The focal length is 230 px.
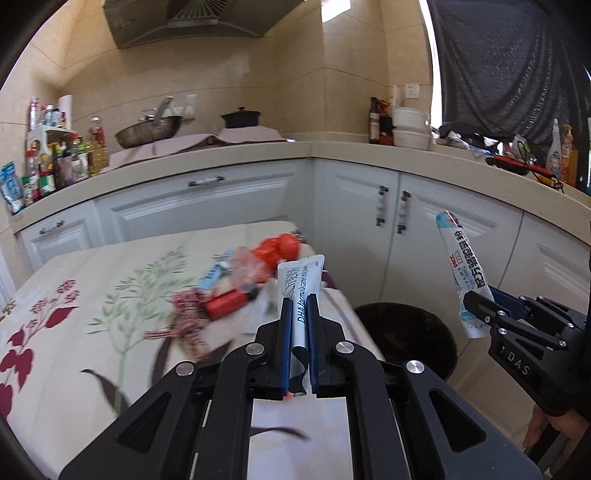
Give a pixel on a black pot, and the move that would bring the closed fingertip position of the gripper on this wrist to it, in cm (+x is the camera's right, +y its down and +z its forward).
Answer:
(240, 118), offset (-25.5, -60.6, 72.7)

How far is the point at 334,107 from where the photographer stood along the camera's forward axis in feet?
2.798

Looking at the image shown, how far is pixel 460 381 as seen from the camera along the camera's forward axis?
1.492ft

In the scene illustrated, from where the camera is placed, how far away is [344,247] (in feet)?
2.692

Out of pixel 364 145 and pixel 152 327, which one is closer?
pixel 152 327

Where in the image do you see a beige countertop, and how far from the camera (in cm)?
[258,155], 70.5 cm

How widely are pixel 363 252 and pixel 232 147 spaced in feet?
1.803

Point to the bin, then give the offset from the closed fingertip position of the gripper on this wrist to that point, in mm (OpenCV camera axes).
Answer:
(406, 336), offset (269, 185, 359)

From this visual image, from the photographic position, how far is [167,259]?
14.37 inches

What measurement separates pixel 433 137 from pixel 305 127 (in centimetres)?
63.8

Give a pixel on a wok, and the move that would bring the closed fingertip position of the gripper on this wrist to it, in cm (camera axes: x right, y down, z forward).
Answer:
(147, 131), offset (-56.2, -46.9, 49.2)

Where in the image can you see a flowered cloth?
[92, 295]

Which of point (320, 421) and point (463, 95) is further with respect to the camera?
point (463, 95)

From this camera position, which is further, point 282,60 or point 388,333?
point 282,60

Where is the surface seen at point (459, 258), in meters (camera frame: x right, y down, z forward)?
(0.153, 0.010, 0.176)

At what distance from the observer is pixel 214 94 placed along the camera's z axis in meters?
0.966

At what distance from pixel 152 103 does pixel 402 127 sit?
1.234 meters

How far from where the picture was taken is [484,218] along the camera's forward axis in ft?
1.191

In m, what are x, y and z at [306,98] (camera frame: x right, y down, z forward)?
(0.035, -0.716, 0.918)

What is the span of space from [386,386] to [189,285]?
297 millimetres

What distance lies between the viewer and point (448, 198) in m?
0.431

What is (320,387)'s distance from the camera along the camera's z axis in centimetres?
6.5
